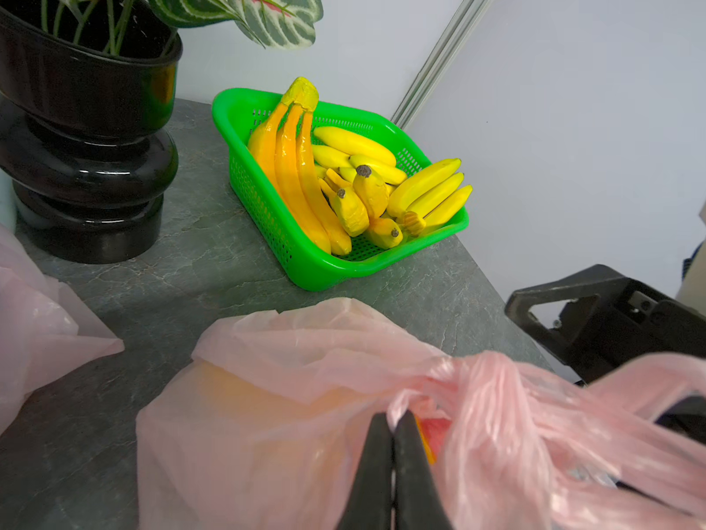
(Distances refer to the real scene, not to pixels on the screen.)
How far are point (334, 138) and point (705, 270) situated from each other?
0.44m

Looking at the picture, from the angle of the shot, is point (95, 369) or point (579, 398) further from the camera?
point (95, 369)

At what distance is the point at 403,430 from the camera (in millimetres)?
76

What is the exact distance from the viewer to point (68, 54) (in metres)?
0.17

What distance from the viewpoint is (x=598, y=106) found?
501 millimetres

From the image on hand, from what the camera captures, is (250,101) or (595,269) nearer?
(595,269)

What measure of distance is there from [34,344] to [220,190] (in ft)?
0.80

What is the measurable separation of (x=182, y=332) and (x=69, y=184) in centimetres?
13.2

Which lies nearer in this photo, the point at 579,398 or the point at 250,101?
the point at 579,398

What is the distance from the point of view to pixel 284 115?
39.4cm

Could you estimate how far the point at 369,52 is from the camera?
60.2cm

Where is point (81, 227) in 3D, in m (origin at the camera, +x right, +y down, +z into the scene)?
(-0.206, -0.027, 0.252)

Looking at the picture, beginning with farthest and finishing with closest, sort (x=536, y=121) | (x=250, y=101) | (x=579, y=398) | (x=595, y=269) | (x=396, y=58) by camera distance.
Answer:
(x=396, y=58) > (x=536, y=121) > (x=250, y=101) > (x=595, y=269) > (x=579, y=398)

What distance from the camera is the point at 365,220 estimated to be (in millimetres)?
346

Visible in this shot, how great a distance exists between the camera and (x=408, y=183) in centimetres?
48.9

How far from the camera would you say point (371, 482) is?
63 millimetres

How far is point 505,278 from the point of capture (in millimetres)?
668

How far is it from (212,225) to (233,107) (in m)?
0.13

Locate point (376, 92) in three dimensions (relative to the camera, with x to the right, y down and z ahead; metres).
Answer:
(0.059, -0.382, 0.695)

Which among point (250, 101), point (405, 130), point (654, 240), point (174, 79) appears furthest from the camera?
point (405, 130)

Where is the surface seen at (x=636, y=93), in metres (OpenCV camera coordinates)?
(0.495, -0.280, 0.463)

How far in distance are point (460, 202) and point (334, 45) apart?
363 millimetres

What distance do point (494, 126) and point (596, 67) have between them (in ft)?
0.64
